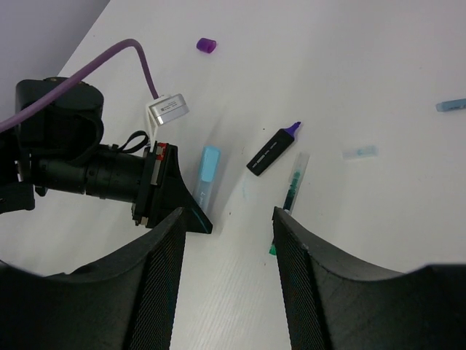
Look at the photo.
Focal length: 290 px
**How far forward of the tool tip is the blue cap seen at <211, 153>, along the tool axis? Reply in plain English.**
The forward offset of the blue cap seen at <211, 153> from the gripper's fingertips along the gripper's axis is 17.7 cm.

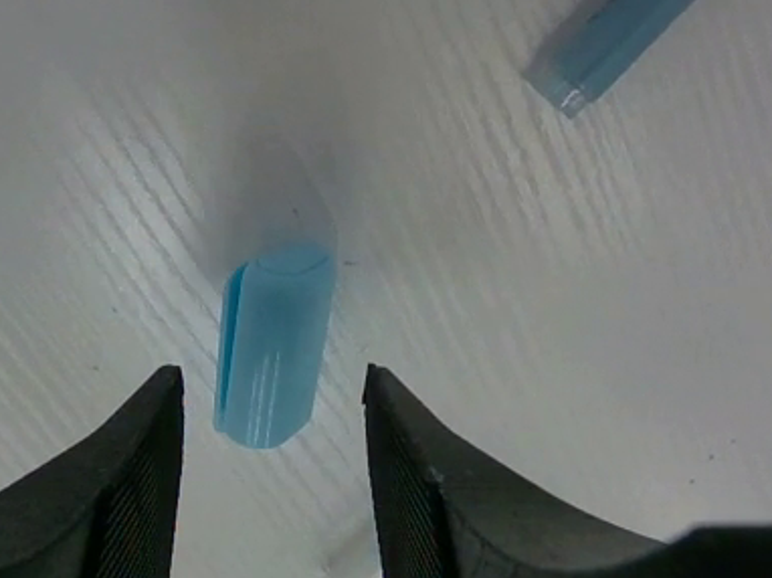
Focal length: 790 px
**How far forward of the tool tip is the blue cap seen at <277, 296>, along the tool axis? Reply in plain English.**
The forward offset of the blue cap seen at <277, 296> from the gripper's fingertips along the gripper's axis is 2.1 cm.

